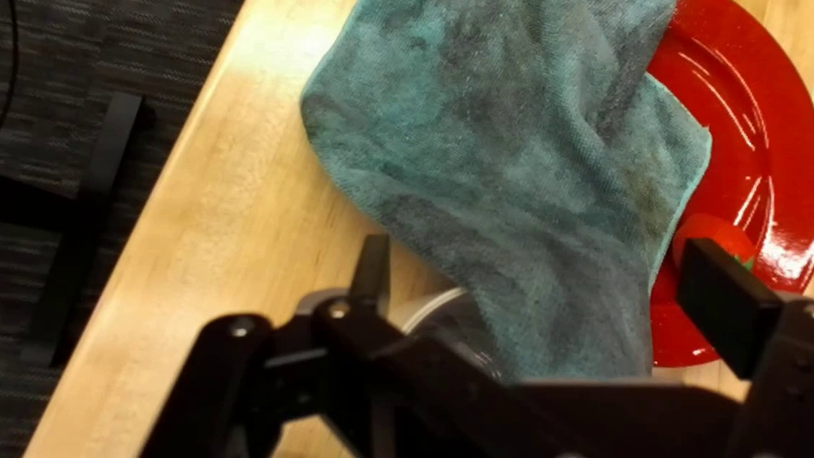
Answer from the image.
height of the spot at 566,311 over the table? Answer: Roughly 136 mm
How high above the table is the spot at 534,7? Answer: Roughly 39 mm
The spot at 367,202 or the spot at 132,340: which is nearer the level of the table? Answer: The spot at 132,340
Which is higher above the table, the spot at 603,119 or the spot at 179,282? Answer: The spot at 603,119
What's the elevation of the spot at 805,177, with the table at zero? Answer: Roughly 23 mm
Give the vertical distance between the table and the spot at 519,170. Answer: Roughly 34 mm
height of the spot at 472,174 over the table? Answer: Roughly 30 mm
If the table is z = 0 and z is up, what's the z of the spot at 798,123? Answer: Roughly 23 mm
